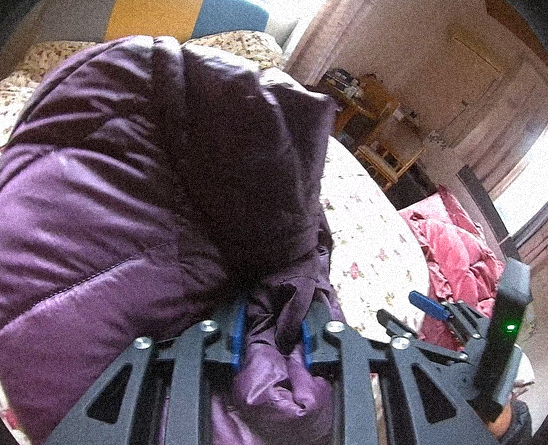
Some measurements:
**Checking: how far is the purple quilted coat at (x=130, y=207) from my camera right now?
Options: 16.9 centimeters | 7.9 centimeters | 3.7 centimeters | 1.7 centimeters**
7.9 centimeters

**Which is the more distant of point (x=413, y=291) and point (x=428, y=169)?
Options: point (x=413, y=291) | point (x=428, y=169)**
point (x=428, y=169)

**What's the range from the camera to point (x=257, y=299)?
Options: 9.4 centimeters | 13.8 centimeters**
9.4 centimeters

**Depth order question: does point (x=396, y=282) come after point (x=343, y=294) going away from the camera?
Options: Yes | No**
Yes

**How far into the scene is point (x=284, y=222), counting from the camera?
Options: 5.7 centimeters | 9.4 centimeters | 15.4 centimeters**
9.4 centimeters

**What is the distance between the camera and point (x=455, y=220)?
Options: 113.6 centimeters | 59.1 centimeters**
113.6 centimeters

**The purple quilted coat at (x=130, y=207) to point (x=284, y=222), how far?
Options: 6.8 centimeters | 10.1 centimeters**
6.8 centimeters

